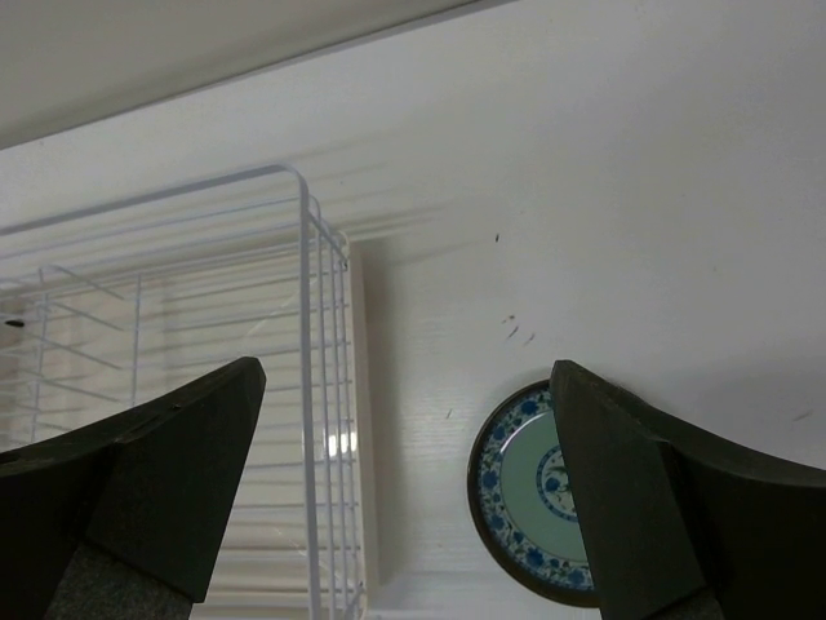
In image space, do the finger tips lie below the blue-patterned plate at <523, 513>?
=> No.
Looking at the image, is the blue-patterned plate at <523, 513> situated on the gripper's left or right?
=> Right.
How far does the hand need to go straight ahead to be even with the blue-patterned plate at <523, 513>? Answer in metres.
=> Roughly 0.039 metres.
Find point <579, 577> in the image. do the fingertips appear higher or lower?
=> Higher.
